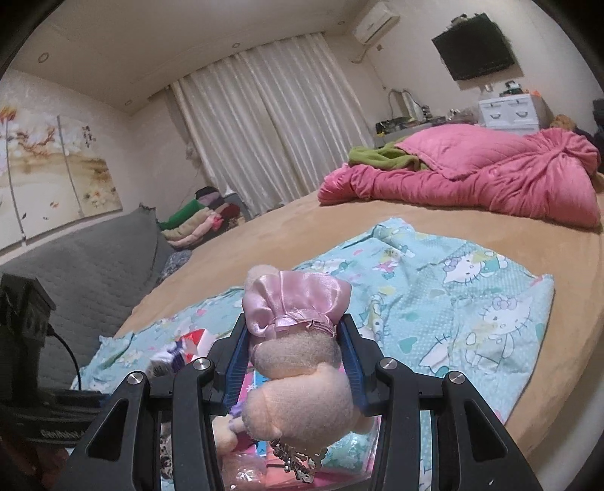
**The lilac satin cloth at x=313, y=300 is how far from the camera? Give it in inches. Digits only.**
4

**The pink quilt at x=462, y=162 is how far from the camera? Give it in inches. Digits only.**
22

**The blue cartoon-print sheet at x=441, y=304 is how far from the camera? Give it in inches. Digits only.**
12

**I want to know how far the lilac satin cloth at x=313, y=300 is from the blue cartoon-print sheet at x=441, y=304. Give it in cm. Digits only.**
29

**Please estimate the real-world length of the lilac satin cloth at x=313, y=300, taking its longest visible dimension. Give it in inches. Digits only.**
2

